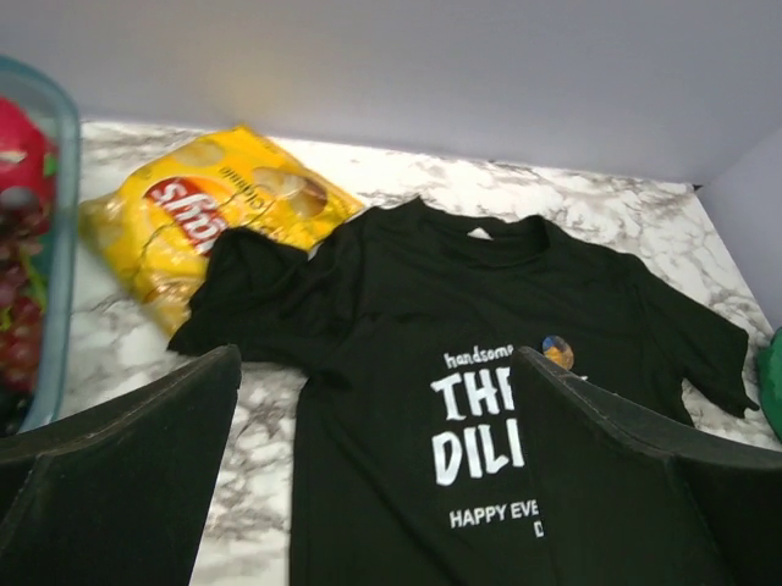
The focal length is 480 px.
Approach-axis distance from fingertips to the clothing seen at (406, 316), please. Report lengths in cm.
22.5 cm.
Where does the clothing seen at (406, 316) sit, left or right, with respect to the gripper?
Right.
